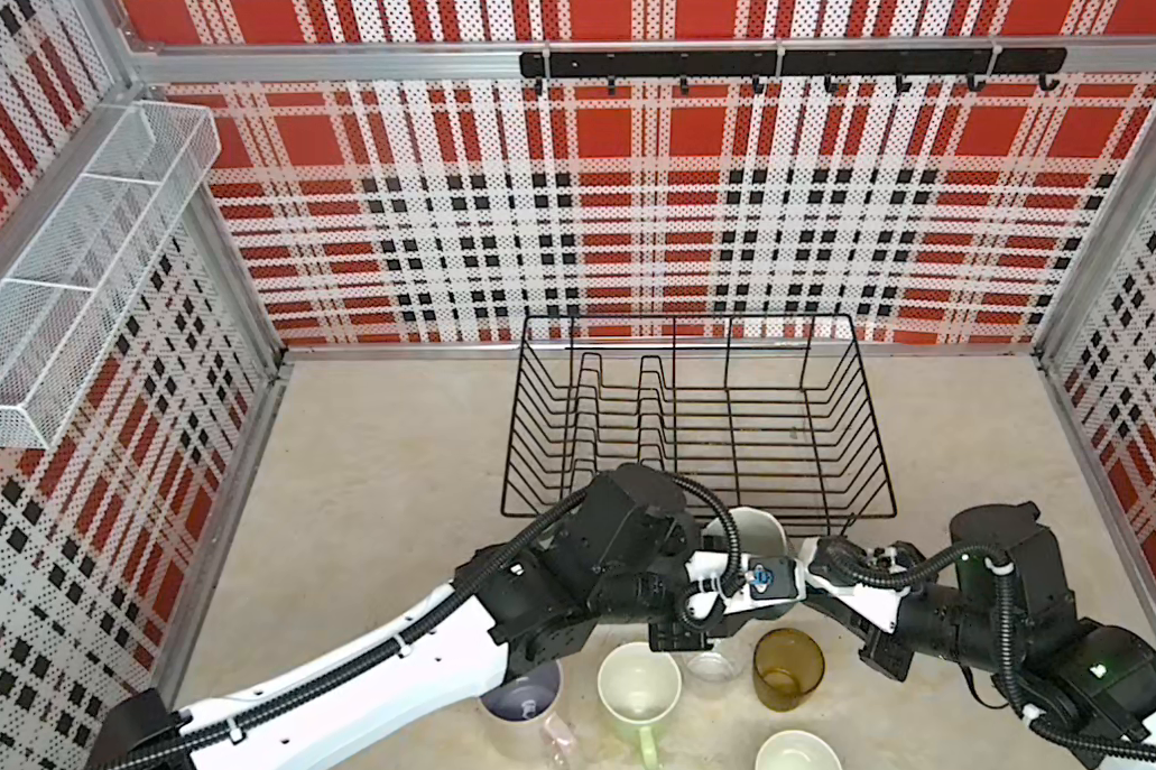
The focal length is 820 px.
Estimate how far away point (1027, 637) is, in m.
0.556
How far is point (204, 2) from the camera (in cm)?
87.6
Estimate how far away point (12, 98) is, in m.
0.765
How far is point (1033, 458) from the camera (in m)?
1.108
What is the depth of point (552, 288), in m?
1.221
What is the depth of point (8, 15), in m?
0.759
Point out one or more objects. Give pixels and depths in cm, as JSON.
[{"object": "amber glass cup", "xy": [788, 666], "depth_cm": 90.1}]
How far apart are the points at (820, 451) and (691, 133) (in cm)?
44.0
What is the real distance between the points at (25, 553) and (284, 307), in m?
0.542
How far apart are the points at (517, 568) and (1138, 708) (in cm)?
40.1
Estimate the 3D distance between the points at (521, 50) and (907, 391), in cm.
69.9
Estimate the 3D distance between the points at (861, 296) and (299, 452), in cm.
84.4
